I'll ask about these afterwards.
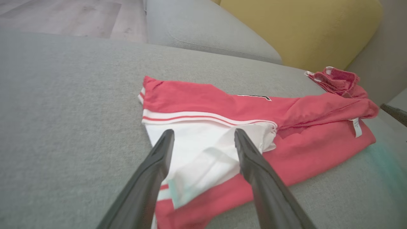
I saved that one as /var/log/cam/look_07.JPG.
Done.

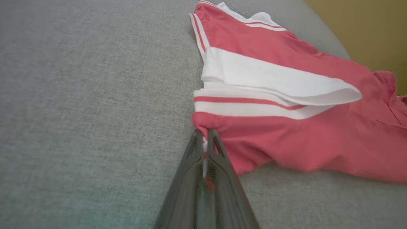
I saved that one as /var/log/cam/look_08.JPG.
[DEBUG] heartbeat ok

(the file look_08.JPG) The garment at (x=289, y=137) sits 108 millimetres from the camera.
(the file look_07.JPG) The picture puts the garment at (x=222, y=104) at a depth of 207 millimetres.
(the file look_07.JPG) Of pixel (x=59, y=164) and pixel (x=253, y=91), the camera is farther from pixel (x=253, y=91).
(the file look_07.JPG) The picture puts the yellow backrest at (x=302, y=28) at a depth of 670 millimetres.
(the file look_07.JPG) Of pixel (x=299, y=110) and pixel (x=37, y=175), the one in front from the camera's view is pixel (x=37, y=175).
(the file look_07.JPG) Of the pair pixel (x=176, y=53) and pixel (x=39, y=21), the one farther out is pixel (x=39, y=21).
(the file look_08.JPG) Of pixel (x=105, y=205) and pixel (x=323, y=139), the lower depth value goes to pixel (x=105, y=205).
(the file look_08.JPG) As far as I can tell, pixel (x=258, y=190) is 100 millimetres from the camera.
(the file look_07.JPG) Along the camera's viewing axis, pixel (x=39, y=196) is 110 millimetres out.
